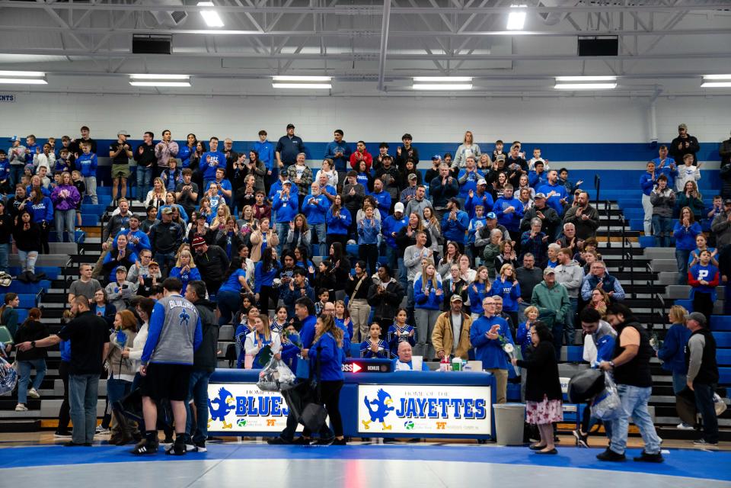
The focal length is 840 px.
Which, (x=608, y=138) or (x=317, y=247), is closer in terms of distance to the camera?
(x=317, y=247)

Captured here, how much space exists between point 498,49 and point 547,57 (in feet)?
12.2

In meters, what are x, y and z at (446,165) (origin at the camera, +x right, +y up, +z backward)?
(1.89, 1.83, -19.62)

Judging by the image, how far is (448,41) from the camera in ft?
73.6

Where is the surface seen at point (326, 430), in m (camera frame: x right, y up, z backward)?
(-0.50, -2.39, -10.82)

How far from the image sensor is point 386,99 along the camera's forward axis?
2584 centimetres

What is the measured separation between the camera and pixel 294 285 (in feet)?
50.1

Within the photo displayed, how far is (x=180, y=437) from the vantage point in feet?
31.2

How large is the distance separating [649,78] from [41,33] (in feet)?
56.2

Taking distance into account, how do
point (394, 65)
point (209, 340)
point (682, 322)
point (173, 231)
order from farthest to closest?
1. point (394, 65)
2. point (173, 231)
3. point (682, 322)
4. point (209, 340)

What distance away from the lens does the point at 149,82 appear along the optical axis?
22328 millimetres

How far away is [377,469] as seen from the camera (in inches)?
343

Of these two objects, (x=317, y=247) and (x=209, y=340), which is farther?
(x=317, y=247)

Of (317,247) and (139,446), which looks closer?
(139,446)

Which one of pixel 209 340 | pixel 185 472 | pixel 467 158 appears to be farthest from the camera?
pixel 467 158

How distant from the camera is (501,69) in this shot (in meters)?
24.9

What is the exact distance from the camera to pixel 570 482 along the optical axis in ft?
26.7

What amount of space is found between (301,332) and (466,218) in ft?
25.1

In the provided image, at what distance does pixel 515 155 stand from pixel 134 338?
12.2 m

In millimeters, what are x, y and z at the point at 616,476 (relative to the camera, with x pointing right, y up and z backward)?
(2526, -2342, -8500)

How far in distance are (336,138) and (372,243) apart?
18.3 ft

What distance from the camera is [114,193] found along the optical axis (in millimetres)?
22422

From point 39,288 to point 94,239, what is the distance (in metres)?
2.78
